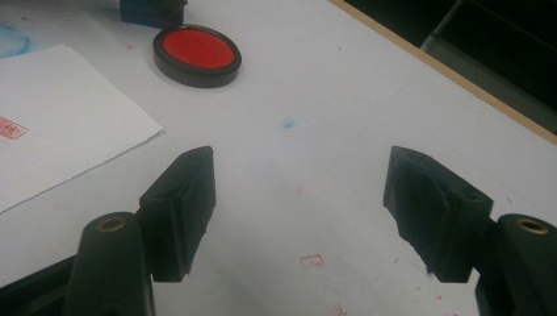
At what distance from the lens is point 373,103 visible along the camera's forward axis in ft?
0.92

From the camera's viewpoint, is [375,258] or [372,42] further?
[372,42]

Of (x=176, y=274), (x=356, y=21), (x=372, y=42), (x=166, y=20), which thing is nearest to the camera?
(x=176, y=274)

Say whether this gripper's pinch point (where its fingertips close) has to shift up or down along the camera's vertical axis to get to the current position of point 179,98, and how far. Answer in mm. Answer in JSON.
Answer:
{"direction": "up", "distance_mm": 49}

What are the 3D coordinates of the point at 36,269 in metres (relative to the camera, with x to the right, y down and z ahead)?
(-0.100, 0.046, 0.117)

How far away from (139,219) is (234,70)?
7.01 inches

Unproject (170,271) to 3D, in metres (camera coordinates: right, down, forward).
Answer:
(-0.027, 0.028, 0.071)

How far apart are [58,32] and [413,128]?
0.999 ft

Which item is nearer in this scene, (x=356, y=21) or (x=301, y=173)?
(x=301, y=173)

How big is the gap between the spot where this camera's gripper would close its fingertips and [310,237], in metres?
0.07

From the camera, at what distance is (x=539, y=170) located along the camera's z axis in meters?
0.29

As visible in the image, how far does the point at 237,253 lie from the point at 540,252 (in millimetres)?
121

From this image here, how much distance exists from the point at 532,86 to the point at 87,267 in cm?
171.7

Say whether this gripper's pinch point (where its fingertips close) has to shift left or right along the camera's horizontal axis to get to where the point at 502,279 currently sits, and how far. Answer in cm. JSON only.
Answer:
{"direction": "right", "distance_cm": 3.8}

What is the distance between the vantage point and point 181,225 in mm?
71

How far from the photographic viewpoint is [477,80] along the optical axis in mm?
1380

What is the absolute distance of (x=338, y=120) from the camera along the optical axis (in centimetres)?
24.5

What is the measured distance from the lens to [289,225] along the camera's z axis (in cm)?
16.6

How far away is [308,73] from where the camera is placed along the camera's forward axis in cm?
27.8

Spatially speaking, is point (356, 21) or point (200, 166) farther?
point (356, 21)

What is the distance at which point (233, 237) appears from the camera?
0.15m

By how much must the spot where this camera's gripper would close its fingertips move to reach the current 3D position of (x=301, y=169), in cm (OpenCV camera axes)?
(0.7, 0.1, 8.4)

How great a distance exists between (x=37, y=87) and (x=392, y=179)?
207 mm

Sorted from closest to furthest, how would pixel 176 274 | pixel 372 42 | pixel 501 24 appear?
pixel 176 274, pixel 372 42, pixel 501 24

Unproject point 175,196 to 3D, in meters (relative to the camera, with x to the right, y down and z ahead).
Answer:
(-0.024, 0.009, 0.068)

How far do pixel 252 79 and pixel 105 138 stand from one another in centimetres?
12.4

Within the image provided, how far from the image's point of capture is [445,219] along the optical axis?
7.0 centimetres
